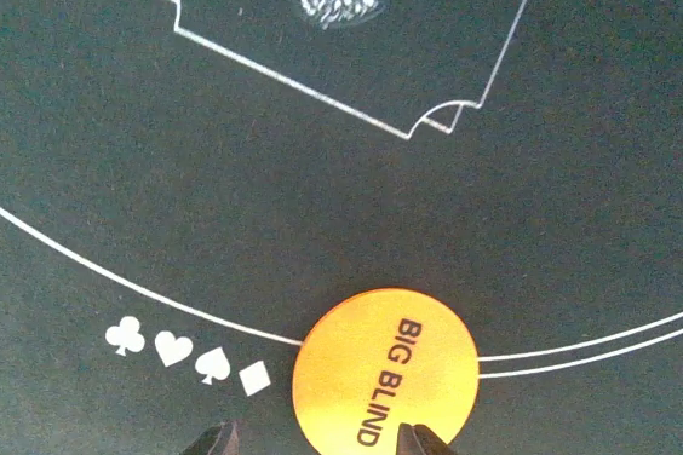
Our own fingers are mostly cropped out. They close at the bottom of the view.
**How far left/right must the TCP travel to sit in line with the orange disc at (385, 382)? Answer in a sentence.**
Measured sideways from the fingers, the position of the orange disc at (385, 382) is 1.7 cm to the right.

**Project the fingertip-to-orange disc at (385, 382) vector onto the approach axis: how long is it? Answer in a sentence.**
The axial distance from the jaws to the orange disc at (385, 382) is 2.6 cm.

